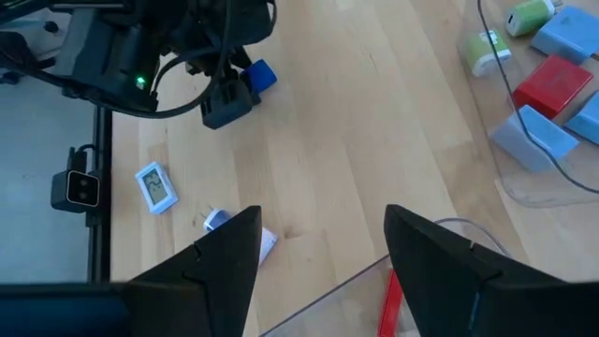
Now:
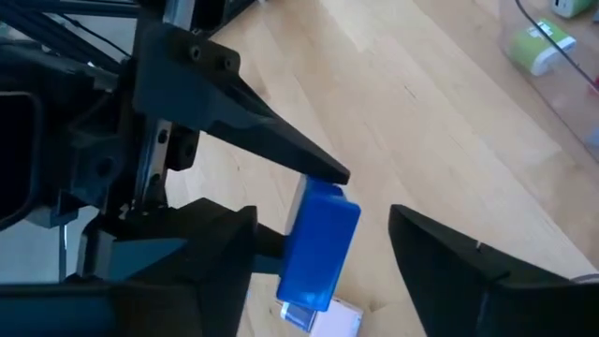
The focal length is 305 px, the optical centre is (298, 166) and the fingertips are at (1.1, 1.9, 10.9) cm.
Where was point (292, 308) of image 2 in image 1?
[214, 220]
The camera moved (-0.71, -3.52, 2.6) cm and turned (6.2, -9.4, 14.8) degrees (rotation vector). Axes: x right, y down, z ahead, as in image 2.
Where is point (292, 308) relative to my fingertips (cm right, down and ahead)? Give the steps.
Same point in image 1: (214, 220)
Lens distortion: small
Corrected for the turn = (214, 220) rotated by (-6.2, 9.4, -14.8) degrees = (285, 266)
Parallax in y = 266 − 308 = -42 px
Pixels from centre = 266 − 166 = 100 px
Depth = (focal length × move down − pixels from centre × move ahead) ÷ parallax = (305 × (-3.52) − 100 × 2.6) ÷ (-42) = (-1073.6 − 260) ÷ (-42) = -1333.6 ÷ (-42) = 31.8 cm
Right of the camera = (x − centre x) × depth ÷ focal length = (292 − 298) × 31.8 ÷ 305 = -0.6 cm
Down from the camera = (y − centre y) × depth ÷ focal length = (308 − 166) × 31.8 ÷ 305 = 14.8 cm
Offset = (right, down, depth) − fingertips = (-0.6, 14.8, 31.8) − (1.1, 1.9, 10.9) = (-1.7, 12.9, 20.9) cm
Would the fingertips close on that exact spot? no
